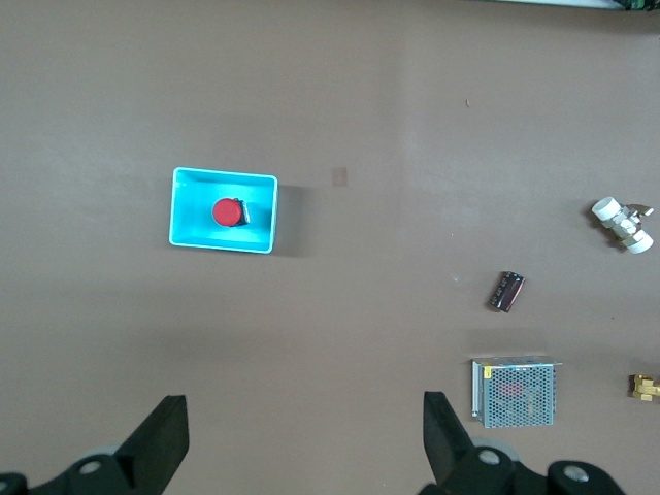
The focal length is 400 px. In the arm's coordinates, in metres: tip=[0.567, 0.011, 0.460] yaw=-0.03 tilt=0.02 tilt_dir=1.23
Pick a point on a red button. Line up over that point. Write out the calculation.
Red button: at (228, 210)
Going straight down, the gripper lands at: (325, 270)
Gap right in the image ≈ -0.130 m
Gap up in the image ≈ 0.092 m
Image right, in the arm's axes = (cos(yaw), sin(yaw)) = (cos(-0.03), sin(-0.03)) = (1.000, -0.030)
Image up, in the arm's axes = (-sin(yaw), cos(yaw)) = (0.030, 1.000)
Move = gap right × image right + gap up × image up = -0.130 × (1.000, -0.030) + 0.092 × (0.030, 1.000) = (-0.127, 0.096) m
Goal = tip + move = (0.567, 0.011) + (-0.127, 0.096) = (0.440, 0.107) m
Length of the move = √((-0.127)² + 0.096²) = 0.159 m
Already lined up (within 0.02 m)? 0.159 ≥ 0.02, so no
